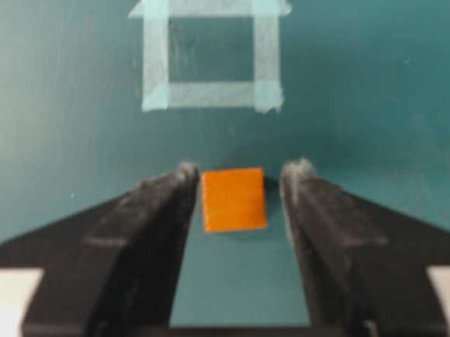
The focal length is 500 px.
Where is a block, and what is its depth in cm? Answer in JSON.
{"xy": [233, 198], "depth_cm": 19.8}
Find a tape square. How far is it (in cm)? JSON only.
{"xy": [207, 48], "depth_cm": 24.3}
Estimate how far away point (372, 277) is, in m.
0.089
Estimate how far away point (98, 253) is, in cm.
8.3
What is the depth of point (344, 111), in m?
0.240
